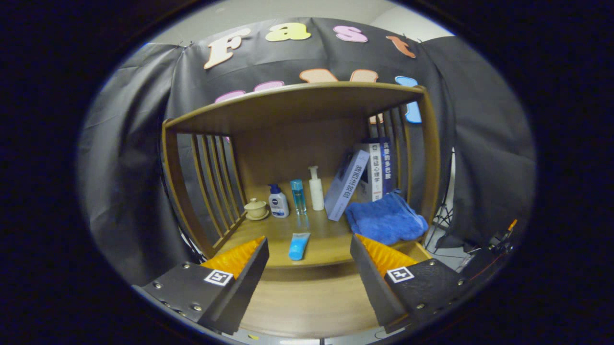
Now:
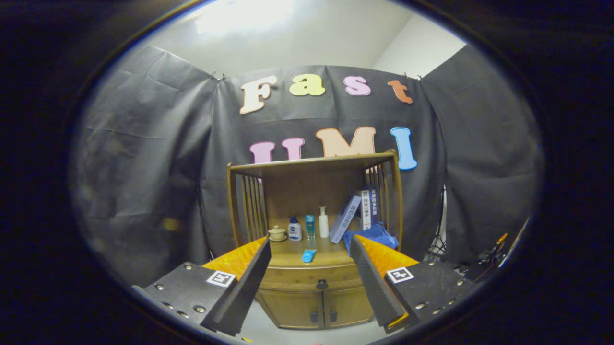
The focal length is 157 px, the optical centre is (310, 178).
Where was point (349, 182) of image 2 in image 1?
[348, 134]
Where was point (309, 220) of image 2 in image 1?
[296, 187]
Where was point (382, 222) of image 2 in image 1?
[399, 190]
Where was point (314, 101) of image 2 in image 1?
[297, 44]
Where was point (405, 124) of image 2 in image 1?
[411, 75]
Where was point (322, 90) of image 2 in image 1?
[307, 35]
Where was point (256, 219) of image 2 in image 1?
[227, 190]
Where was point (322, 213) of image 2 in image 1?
[313, 177]
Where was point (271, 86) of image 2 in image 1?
[243, 37]
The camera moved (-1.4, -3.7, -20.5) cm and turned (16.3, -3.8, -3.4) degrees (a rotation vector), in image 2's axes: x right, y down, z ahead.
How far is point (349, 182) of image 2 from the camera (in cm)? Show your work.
In image 1: (348, 134)
Lens distortion: too large to triangulate
Depth by eye ≈ 78.4 cm
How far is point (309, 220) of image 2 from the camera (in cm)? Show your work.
In image 1: (296, 187)
Lens distortion: too large to triangulate
Depth by eye ≈ 69.1 cm
